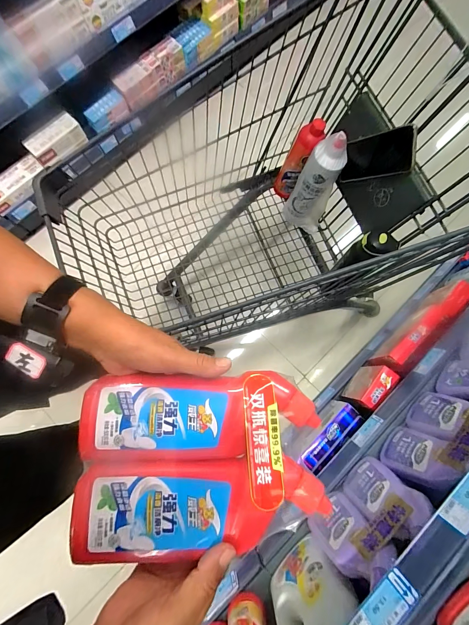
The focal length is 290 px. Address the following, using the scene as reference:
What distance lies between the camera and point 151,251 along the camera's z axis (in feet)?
2.471

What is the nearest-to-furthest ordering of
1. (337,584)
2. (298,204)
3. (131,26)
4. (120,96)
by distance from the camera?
(337,584), (298,204), (131,26), (120,96)

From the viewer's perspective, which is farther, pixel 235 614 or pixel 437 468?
pixel 235 614

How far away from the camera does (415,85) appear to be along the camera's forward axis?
0.504m

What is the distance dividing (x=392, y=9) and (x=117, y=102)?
99.0cm

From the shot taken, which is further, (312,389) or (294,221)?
(312,389)

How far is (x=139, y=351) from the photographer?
0.280 metres

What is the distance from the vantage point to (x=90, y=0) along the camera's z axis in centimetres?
86.3

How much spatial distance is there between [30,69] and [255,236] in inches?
34.61

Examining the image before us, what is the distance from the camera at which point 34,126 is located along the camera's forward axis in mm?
981

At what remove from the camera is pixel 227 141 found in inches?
25.84

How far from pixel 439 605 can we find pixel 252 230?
0.754 meters

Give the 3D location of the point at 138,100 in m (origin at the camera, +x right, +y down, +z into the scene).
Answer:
(-0.392, -0.869, 1.184)

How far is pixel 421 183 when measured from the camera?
1.784 feet

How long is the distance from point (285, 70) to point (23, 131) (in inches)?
36.29

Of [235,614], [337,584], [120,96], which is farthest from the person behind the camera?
[120,96]

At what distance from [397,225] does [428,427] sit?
1.343ft

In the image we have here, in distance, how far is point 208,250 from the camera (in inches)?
30.49

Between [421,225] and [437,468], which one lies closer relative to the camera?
[437,468]

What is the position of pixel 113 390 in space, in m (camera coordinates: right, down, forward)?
(-0.127, 0.082, 0.305)

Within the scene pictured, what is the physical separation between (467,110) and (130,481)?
0.678 meters

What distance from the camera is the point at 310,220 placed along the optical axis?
31.51 inches

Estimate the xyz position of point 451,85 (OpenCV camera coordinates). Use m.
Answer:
(0.340, -0.356, 0.453)
